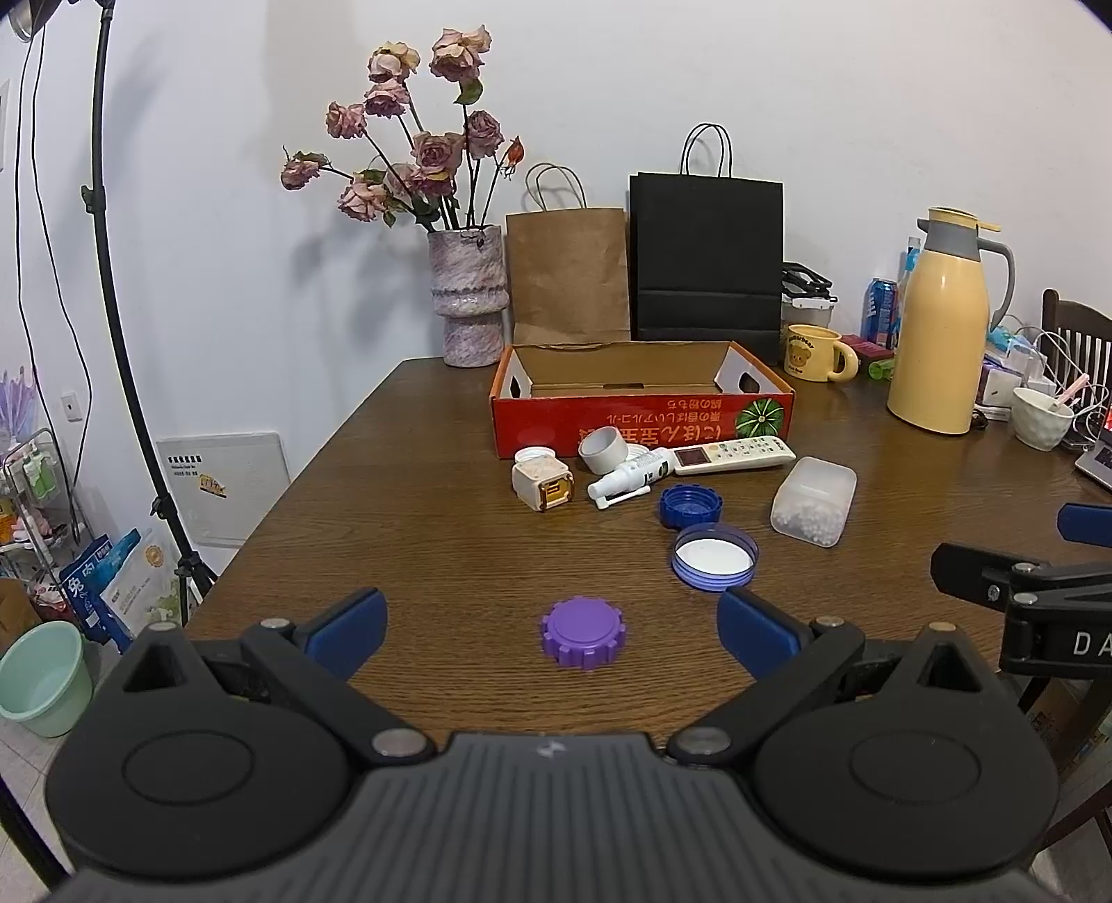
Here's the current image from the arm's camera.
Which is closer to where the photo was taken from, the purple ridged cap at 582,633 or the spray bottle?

The purple ridged cap

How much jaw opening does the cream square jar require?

5.3cm

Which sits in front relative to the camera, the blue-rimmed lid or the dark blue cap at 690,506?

The blue-rimmed lid

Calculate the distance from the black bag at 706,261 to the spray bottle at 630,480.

49.6cm

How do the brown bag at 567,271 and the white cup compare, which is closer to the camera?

The white cup

